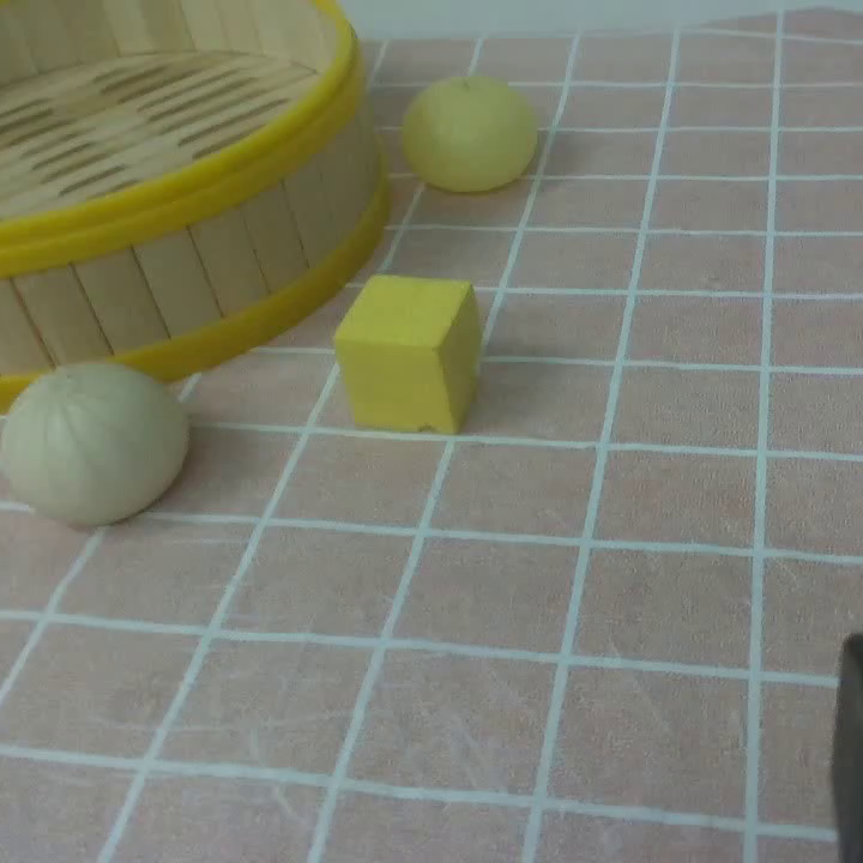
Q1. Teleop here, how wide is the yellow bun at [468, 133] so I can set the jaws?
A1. 5.6 cm

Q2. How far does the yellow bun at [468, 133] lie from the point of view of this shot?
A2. 42.8 cm

